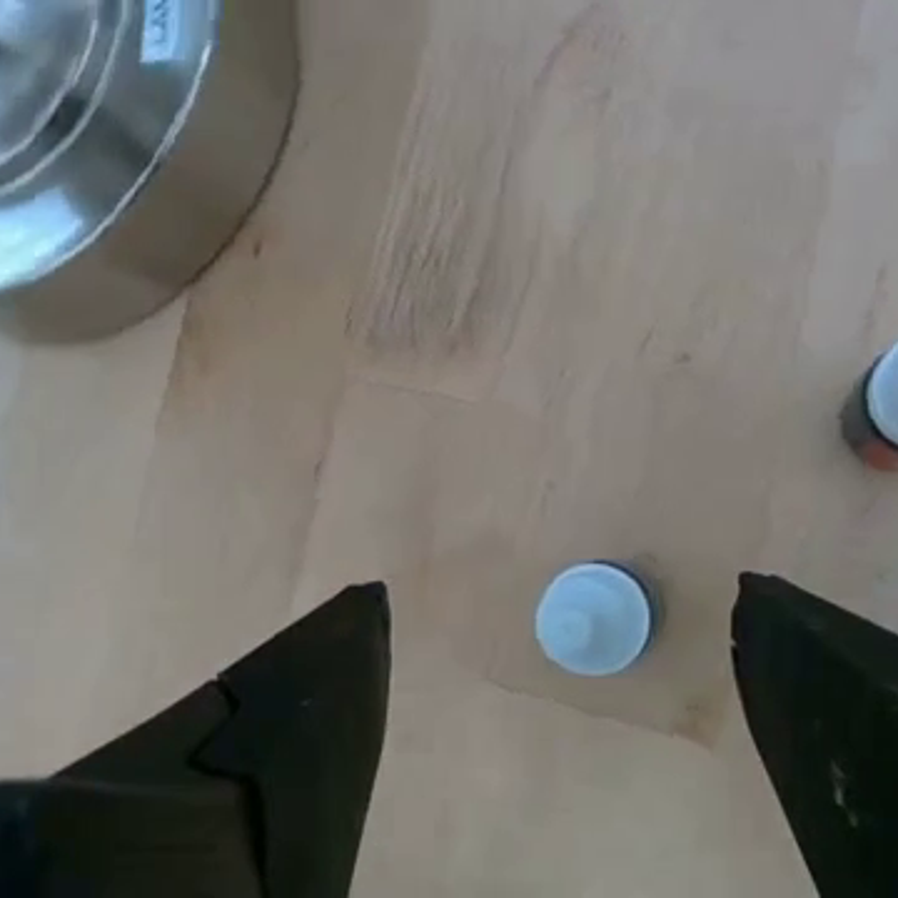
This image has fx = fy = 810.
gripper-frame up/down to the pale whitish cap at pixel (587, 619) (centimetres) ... down 1
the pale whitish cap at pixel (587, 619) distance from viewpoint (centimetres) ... 12
